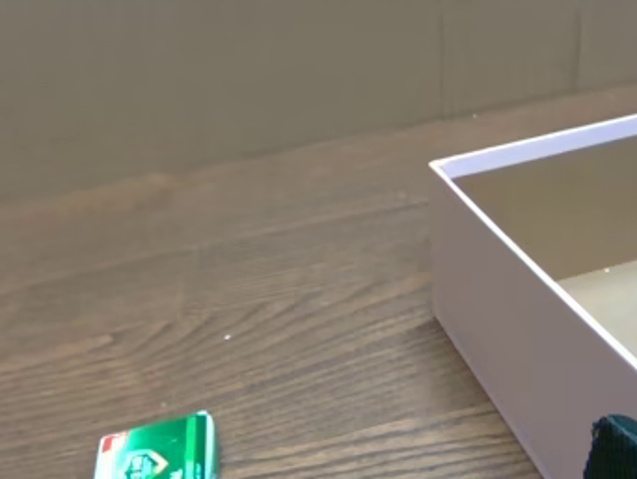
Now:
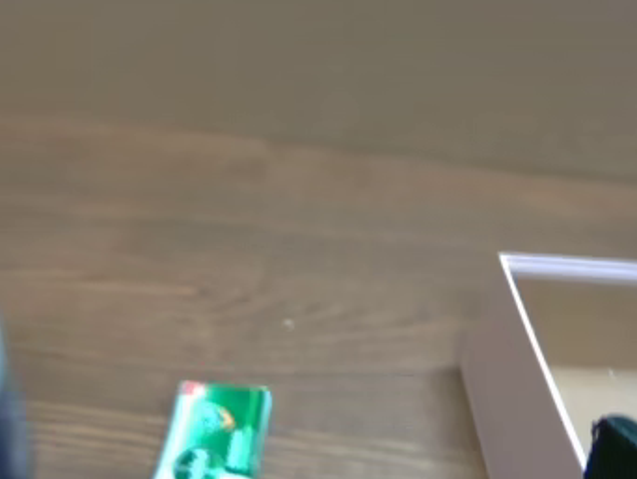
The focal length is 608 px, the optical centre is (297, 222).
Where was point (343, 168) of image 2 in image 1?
[256, 170]
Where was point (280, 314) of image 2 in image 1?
[214, 330]
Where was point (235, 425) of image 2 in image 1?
[173, 467]
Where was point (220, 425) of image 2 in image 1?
[154, 472]
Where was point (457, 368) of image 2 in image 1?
[432, 318]
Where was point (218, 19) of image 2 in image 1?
[70, 54]
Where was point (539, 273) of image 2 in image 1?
[480, 169]
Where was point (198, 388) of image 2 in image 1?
[119, 438]
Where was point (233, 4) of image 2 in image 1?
[80, 33]
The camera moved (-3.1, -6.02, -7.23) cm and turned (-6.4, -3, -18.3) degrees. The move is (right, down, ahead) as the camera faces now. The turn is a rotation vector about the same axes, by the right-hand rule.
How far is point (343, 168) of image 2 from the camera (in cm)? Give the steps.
In image 1: (256, 170)
Lens distortion: small
With the camera's turn undone = (256, 170) rotated by (6.4, 3, 18.3) degrees = (317, 97)
Disparity in y = 97 - 168 = -71 px
Pixels from centre = 97 - 222 = -125 px
Depth = (focal length * move down - pixels from centre * move ahead) / disparity = (608 * (-6.02) - (-125) * (-7.23)) / (-71) = (-3660.16 - 903.75) / (-71) = -4563.91 / (-71) = 64.3 cm
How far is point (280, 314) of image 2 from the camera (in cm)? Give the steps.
In image 1: (214, 330)
Lens distortion: small
With the camera's turn undone = (214, 330) rotated by (6.4, 3, 18.3) degrees = (228, 236)
Disparity in y = 236 - 314 = -78 px
Pixels from centre = 236 - 222 = 14 px
Depth = (focal length * move down - pixels from centre * move ahead) / disparity = (608 * (-6.02) - 14 * (-7.23)) / (-78) = (-3660.16 - (-101.22)) / (-78) = -3558.94 / (-78) = 45.6 cm
